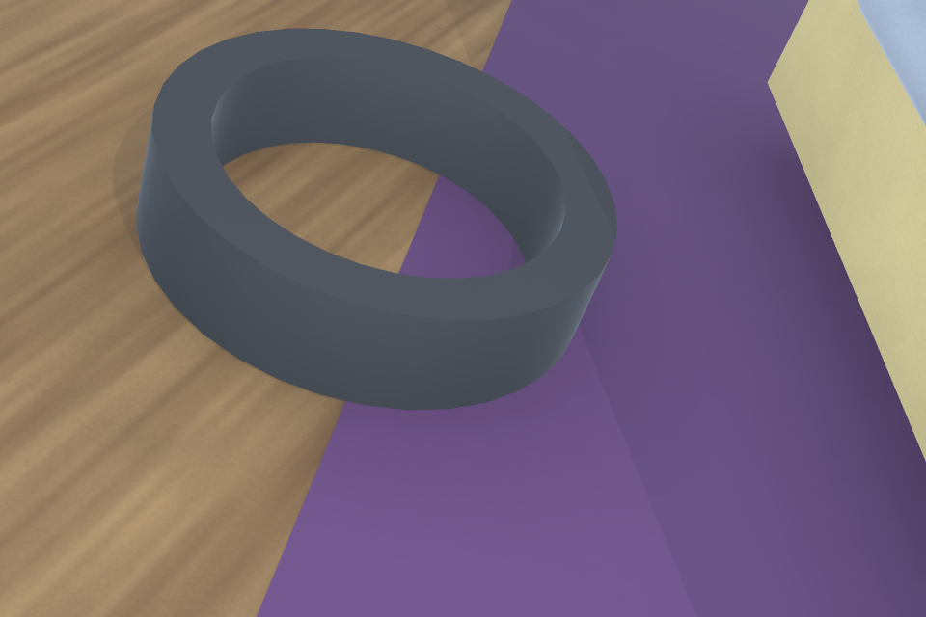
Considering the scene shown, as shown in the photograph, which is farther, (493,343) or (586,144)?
(586,144)

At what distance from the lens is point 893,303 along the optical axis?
0.285 m

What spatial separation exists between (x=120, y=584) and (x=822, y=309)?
18.9 centimetres

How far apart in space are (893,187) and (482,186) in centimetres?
9.3

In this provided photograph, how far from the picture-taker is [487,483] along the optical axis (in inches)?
9.73

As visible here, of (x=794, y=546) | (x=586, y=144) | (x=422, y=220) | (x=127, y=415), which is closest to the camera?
(x=127, y=415)

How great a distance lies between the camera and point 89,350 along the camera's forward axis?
0.244 metres

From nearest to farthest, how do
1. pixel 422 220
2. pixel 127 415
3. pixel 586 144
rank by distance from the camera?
pixel 127 415 → pixel 422 220 → pixel 586 144

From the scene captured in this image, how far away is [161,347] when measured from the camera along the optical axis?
0.250 metres

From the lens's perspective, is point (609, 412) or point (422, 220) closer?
point (609, 412)

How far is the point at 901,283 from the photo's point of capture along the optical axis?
0.284 metres

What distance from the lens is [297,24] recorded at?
0.355 m

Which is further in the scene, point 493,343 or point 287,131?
point 287,131

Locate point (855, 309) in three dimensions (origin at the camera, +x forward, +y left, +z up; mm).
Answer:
(328, -98, 0)

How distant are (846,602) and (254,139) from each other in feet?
0.530

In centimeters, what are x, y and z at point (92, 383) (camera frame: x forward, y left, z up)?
(23.8, 6.7, -1.3)

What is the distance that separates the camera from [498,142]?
1.004 feet

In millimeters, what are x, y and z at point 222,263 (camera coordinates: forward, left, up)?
(243, 44, 8)

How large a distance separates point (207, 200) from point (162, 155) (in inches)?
0.58

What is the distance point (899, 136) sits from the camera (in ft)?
0.972

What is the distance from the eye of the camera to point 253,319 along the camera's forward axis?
246mm

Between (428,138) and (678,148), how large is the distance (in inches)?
3.27

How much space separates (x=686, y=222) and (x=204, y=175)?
136 mm
